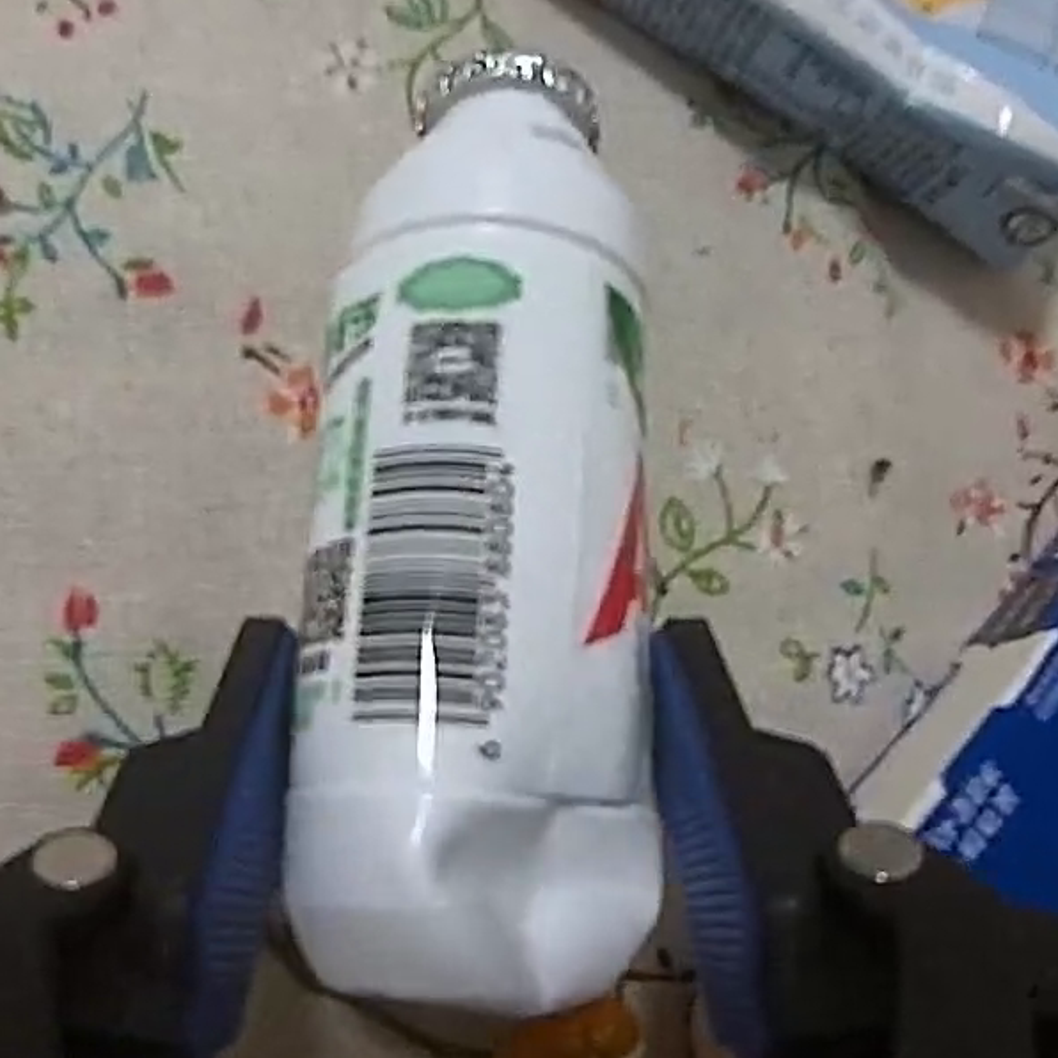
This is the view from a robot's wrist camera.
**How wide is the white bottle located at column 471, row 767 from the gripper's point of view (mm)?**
The breadth of the white bottle located at column 471, row 767 is about 34 millimetres.

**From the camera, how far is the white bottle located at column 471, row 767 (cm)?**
The white bottle located at column 471, row 767 has a depth from the camera of 9.4 centimetres.

